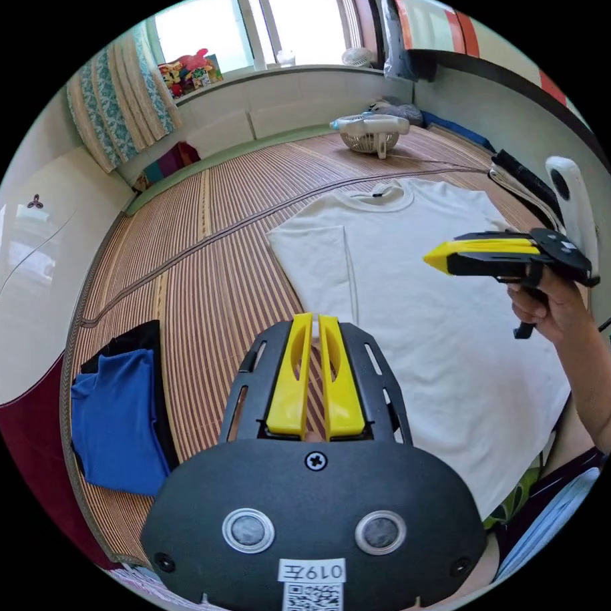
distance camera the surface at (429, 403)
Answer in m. Roughly 0.254 metres.
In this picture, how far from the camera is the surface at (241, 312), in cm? About 41.8 centimetres.
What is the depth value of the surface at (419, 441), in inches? 9.0 inches.
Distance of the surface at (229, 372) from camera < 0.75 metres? yes
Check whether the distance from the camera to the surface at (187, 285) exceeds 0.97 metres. no
